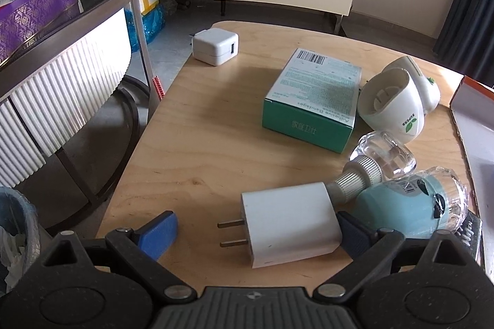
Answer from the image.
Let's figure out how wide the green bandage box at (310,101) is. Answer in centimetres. 6.7 centimetres.
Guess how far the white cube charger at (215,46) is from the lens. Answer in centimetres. 24.6 centimetres.
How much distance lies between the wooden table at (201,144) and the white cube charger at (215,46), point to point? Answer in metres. 0.115 metres.
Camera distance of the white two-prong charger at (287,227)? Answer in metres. 0.124 metres.
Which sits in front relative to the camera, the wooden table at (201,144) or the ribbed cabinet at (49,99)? The wooden table.
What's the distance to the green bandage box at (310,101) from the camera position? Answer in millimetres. 188 millimetres.
